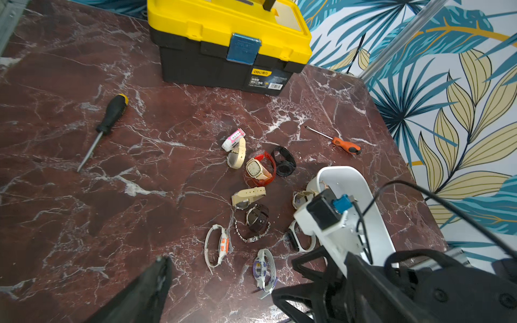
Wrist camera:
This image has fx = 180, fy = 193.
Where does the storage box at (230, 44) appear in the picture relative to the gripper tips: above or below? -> Above
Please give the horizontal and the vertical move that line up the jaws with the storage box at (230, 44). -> Left 5.7 centimetres; up 12.1 centimetres
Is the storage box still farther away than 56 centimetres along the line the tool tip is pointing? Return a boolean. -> False
